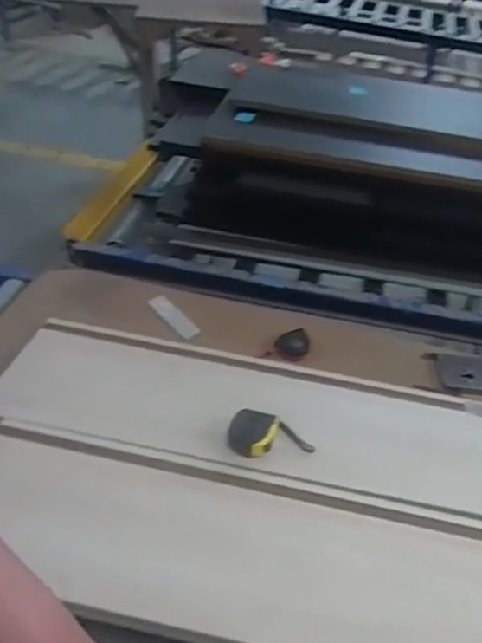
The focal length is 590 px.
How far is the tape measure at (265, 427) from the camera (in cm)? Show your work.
Edge pixels: (229, 447), (305, 441)
Physical size ≈ 13.0 cm
Apparent size = √((305 − 229)² + (447 − 441)²) = 76 px
Depth = focal length × physical size / apparent size = 590 × 13.0 / 76 = 100.9 cm
